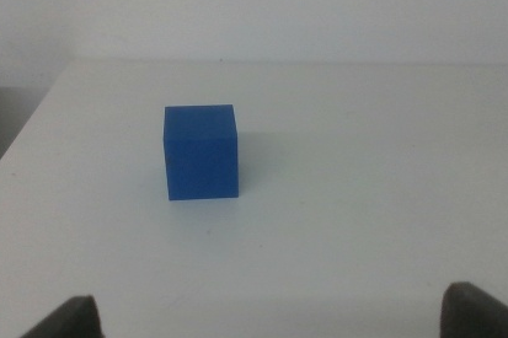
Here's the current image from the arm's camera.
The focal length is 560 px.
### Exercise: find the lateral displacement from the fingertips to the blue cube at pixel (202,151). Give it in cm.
Around 4.2 centimeters left.

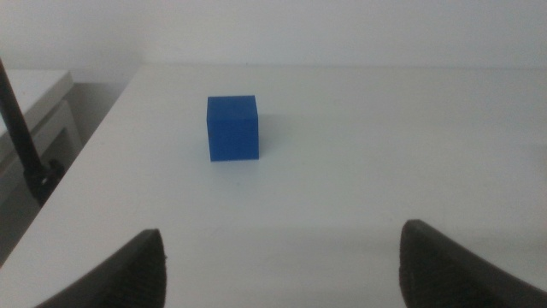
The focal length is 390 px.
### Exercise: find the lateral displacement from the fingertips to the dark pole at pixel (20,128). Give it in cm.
Around 28.3 centimeters left.

